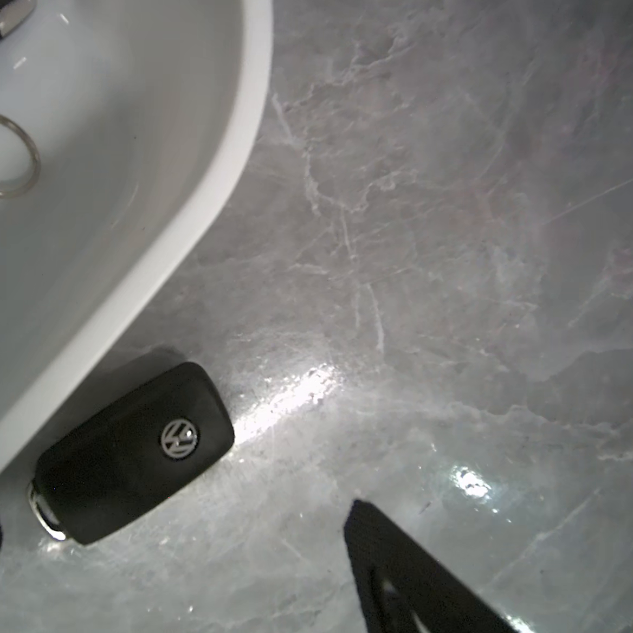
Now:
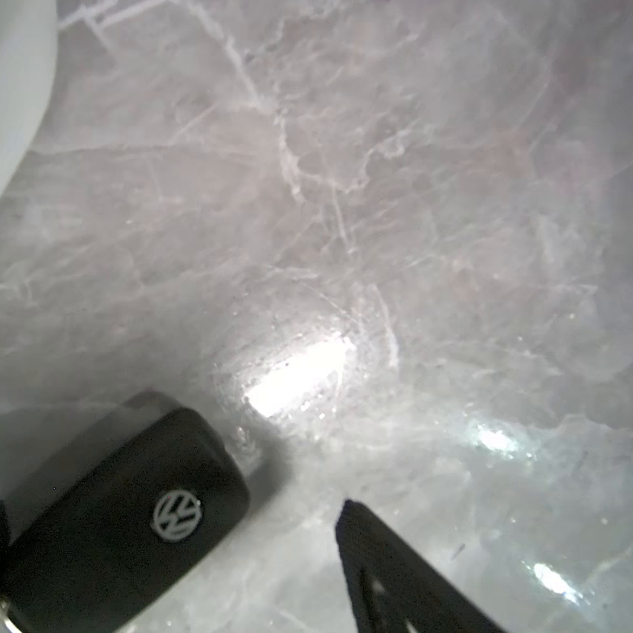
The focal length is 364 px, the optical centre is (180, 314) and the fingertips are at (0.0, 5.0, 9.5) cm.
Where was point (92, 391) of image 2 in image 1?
[154, 341]
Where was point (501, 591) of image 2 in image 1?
[458, 547]
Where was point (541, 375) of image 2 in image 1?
[492, 370]
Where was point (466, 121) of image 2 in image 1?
[441, 170]
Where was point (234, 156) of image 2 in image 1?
[272, 177]
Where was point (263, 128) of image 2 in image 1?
[294, 159]
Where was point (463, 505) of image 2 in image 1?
[429, 469]
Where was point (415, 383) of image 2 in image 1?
[396, 365]
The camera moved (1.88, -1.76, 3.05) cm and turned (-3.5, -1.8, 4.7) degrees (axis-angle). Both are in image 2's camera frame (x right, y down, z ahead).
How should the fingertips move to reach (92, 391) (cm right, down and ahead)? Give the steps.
In image 1: (154, 341)
Lens distortion: small
Corrected for the turn = (154, 341) rotated by (3.5, 1.8, -4.7) degrees = (167, 320)
Shift in x = 167 − 92 = 75 px
Pixels from centre = 167 − 180 = -13 px
Depth = (focal length × move right − pixels from centre × move ahead) / shift = (364 × 1.88 − (-13) × 3.05) / 75 = (684.32 − (-39.65)) / 75 = 723.97 / 75 = 9.7 cm
Right of the camera = (x − centre x) × depth / focal length = (92 − 180) × 9.7 / 364 = -2.3 cm
Down from the camera = (y − centre y) × depth / focal length = (391 − 314) × 9.7 / 364 = 2.1 cm
From the fingertips = (right, down, depth) − fingertips = (-2.3, 2.1, 9.7) − (0.0, 5.0, 9.5) = (-2.3, -2.9, 0.2) cm
Between the fingers? no
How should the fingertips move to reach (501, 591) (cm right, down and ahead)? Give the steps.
In image 1: (458, 547)
Lens distortion: small
Corrected for the turn = (458, 547) rotated by (3.5, 1.8, -4.7) degrees = (484, 499)
Shift in y = 499 − 591 = -92 px
Pixels from centre = 499 − 314 = 185 px
Depth = (focal length × move down − pixels from centre × move ahead) / shift = (364 × (-1.76) − 185 × 3.05) / (-92) = (-640.64 − 564.25) / (-92) = -1204.89 / (-92) = 13.1 cm
Right of the camera ≈ 11.6 cm
Down from the camera ≈ 9.4 cm
From the fingertips = (right, down, depth) − fingertips = (11.6, 9.4, 13.1) − (0.0, 5.0, 9.5) = (11.6, 4.4, 3.6) cm
Between the fingers? no
